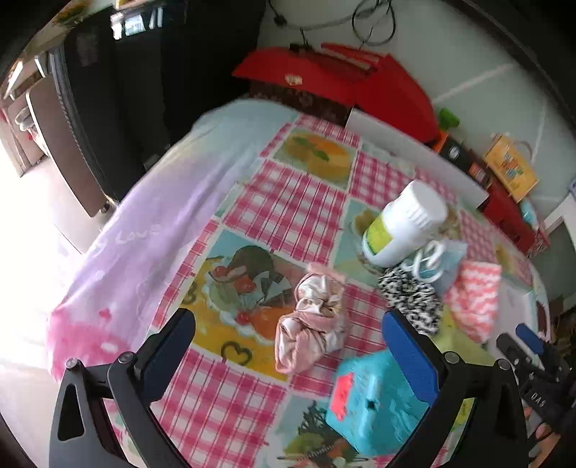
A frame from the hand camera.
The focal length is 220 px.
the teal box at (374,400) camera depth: 10.2 cm
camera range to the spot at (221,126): 31.1 cm
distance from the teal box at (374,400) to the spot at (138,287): 21.4 cm
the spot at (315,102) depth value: 50.5 cm
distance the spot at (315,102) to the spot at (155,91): 46.1 cm
